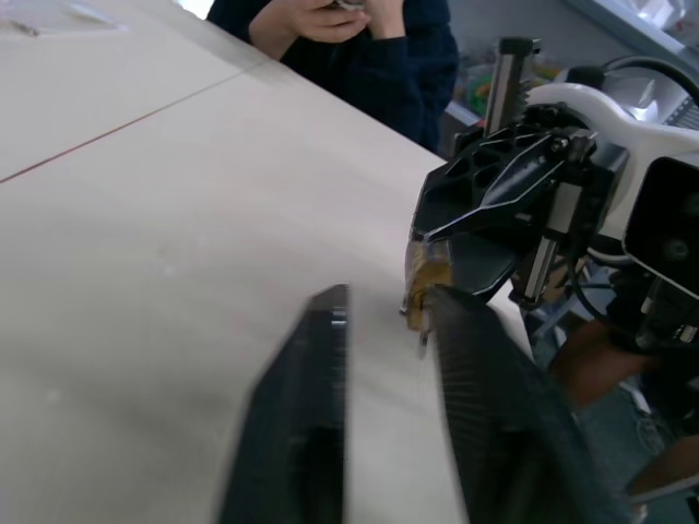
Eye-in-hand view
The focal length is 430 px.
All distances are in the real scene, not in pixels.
1. How far is the spot at pixel (533, 278) away from the spot at pixel (422, 137)? A rough figure will do. Answer in a sentence.
The Euclidean distance from the spot at pixel (533, 278) to the spot at pixel (422, 137) measures 25 inches.
2. From the spot at pixel (551, 116), how far is the spot at pixel (267, 31)? A rough figure will do. Answer in a sentence.
The spot at pixel (551, 116) and the spot at pixel (267, 31) sit about 22 inches from each other.
3. Which one's nearer, the spot at pixel (533, 278) or the spot at pixel (422, 137)? Answer in a sentence.
Of the two, the spot at pixel (533, 278) and the spot at pixel (422, 137), the one nearest the camera is the spot at pixel (533, 278).
4. how far the spot at pixel (75, 401) from the spot at pixel (50, 38)
A rough figure will do. Answer in a sentence.
The direct distance between the spot at pixel (75, 401) and the spot at pixel (50, 38) works out to 14 inches.
5. Measured from the camera, is the spot at pixel (535, 297) farther than the spot at pixel (551, 116)?
Yes.
6. Work out how far the spot at pixel (75, 401) is from the camera's viewpoint. A rough figure will do. Answer in a sentence.
The spot at pixel (75, 401) appears at a camera distance of 6 inches.
